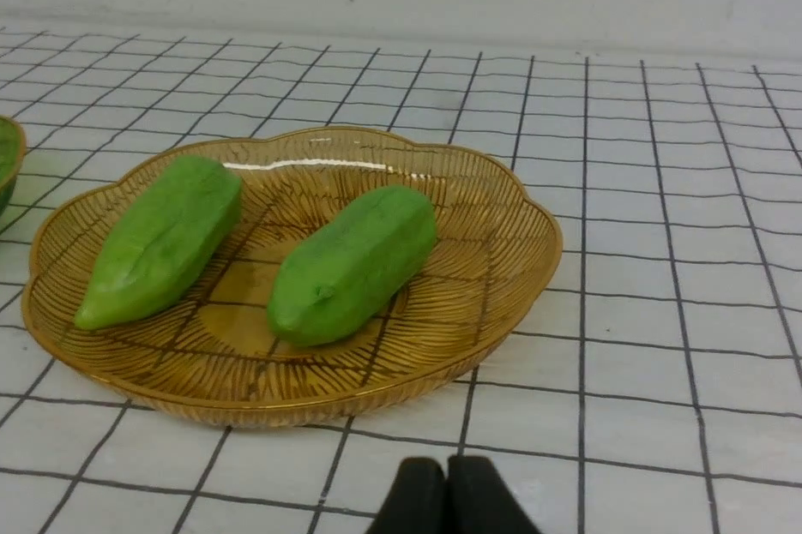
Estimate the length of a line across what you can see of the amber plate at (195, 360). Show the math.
Physical size ~ 24.0 cm
Edge pixels: (23, 311), (561, 245)
Apparent size = sqrt((561 - 23)**2 + (311 - 245)**2) = 542 px
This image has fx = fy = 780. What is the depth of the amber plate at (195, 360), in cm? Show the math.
Depth = focal length * physical size / apparent size = 780 * 24.0 / 542 = 34.5 cm
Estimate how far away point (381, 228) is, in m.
0.373
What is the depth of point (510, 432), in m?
0.323
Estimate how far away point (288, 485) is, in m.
0.300
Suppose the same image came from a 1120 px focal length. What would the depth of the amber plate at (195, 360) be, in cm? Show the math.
Depth = focal length * physical size / apparent size = 1120 * 24.0 / 542 = 49.6 cm
